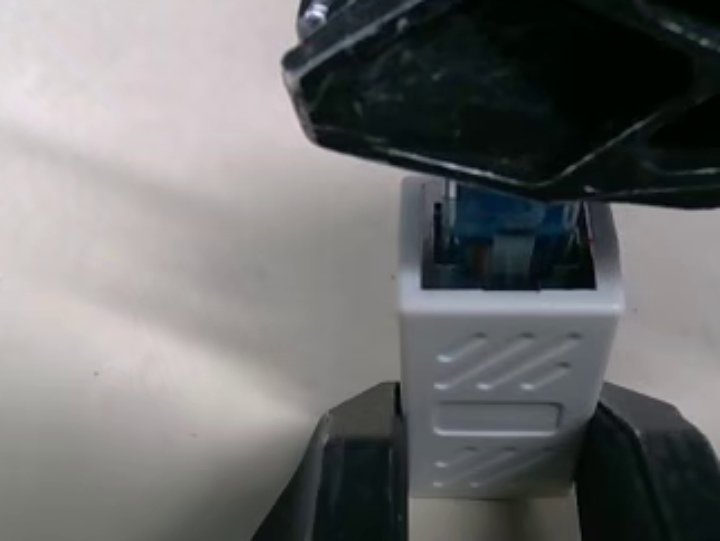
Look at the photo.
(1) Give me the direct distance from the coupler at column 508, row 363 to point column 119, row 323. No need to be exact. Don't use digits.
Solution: fifty-seven millimetres
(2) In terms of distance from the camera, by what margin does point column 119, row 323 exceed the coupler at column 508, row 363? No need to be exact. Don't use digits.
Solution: thirty-six millimetres
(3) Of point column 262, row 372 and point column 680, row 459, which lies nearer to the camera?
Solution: point column 680, row 459
